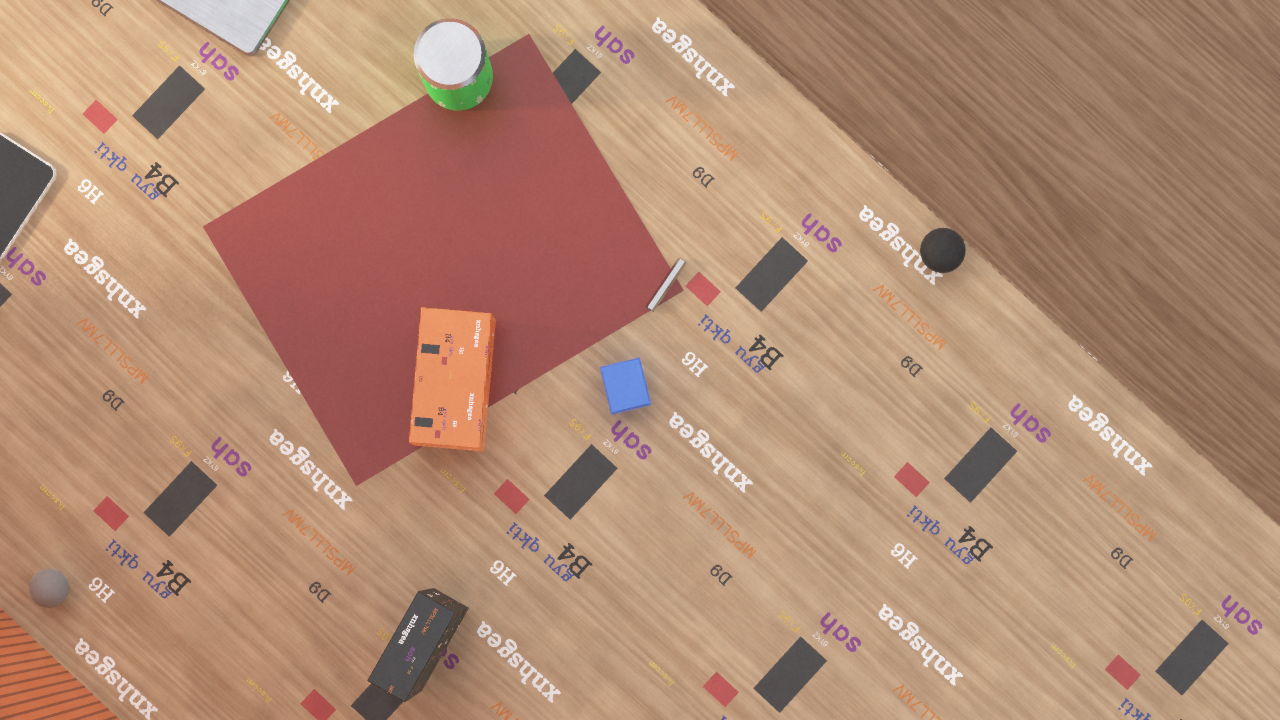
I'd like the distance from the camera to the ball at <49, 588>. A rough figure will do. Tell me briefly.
2.4 m or so.

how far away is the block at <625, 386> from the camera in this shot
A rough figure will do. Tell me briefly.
Roughly 2.5 m.

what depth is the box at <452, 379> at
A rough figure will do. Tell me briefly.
Roughly 2.4 m from the viewpoint.

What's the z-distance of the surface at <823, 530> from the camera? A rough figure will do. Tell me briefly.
Its depth is about 2.5 m.

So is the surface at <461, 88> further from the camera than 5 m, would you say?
No.

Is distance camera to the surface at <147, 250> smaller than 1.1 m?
No.

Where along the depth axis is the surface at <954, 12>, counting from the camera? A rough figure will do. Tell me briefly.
The surface at <954, 12> sits about 3.2 m away.

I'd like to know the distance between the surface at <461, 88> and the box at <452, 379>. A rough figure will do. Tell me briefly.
Around 0.3 m.

